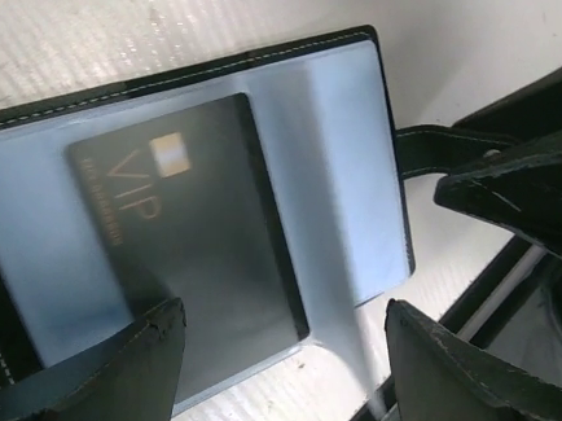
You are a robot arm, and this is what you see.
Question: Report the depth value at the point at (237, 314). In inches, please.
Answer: 6.4

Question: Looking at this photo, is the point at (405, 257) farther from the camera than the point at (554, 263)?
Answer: No

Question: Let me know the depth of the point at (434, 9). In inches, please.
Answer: 8.4

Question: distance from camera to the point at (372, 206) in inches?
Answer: 7.3

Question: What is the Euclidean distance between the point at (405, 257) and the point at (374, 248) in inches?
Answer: 0.8

